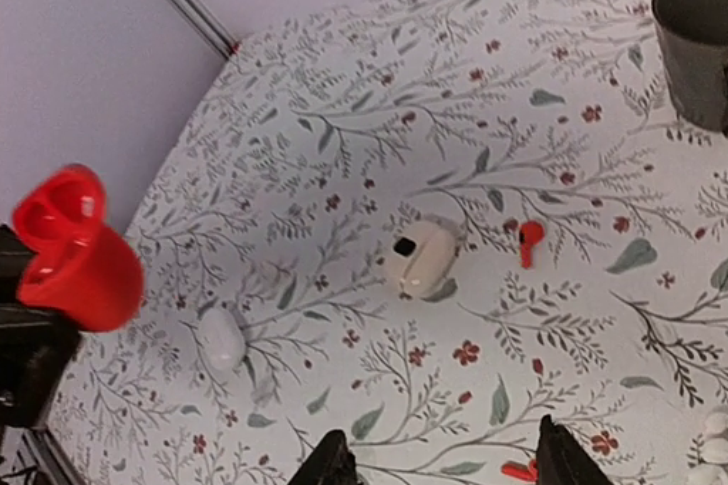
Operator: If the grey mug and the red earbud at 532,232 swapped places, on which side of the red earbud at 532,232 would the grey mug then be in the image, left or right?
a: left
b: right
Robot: a
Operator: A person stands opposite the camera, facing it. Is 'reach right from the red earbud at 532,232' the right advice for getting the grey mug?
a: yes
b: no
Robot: b
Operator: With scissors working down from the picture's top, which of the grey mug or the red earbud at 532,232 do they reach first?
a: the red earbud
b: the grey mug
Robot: b
